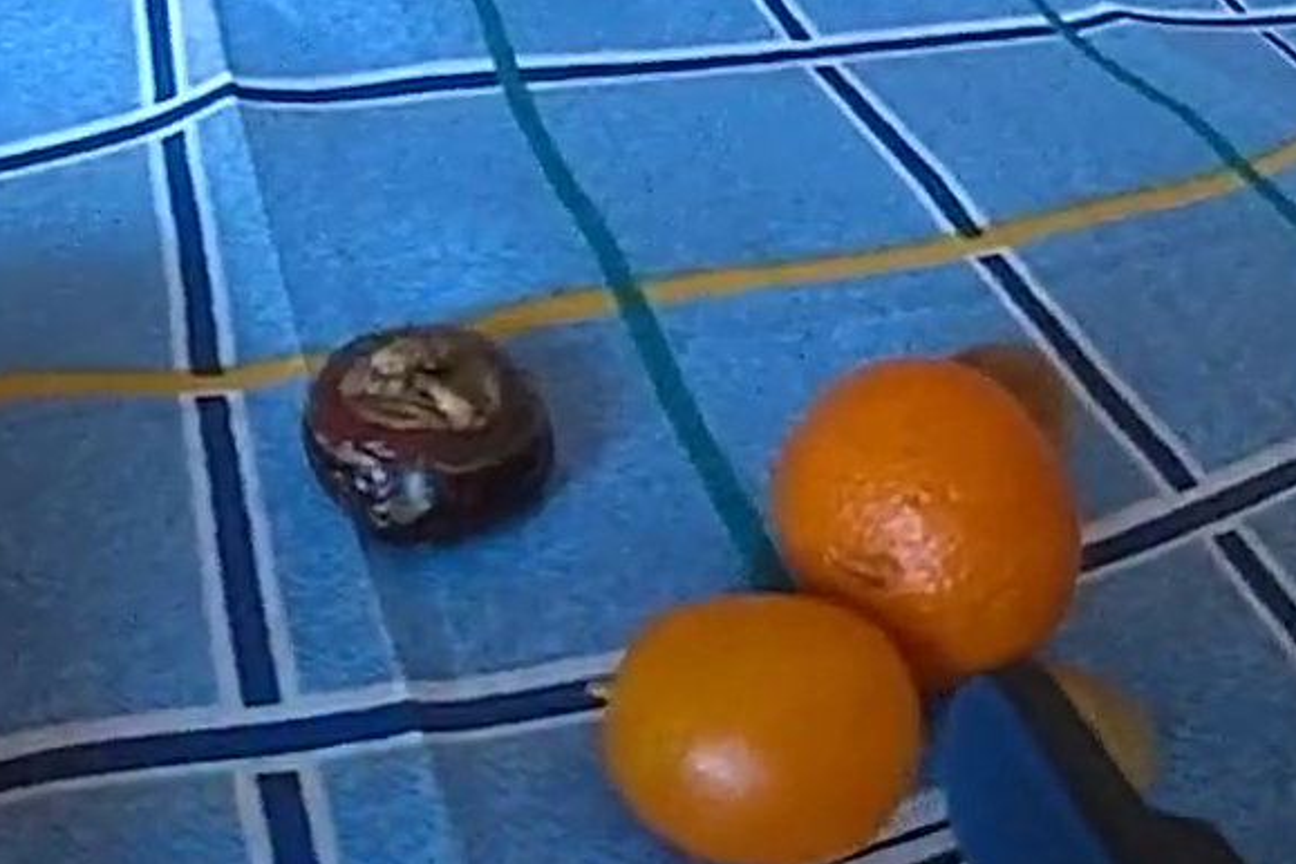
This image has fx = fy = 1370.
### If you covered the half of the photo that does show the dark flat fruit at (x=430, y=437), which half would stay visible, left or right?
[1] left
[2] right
2

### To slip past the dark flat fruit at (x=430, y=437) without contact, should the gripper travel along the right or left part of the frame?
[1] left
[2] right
2

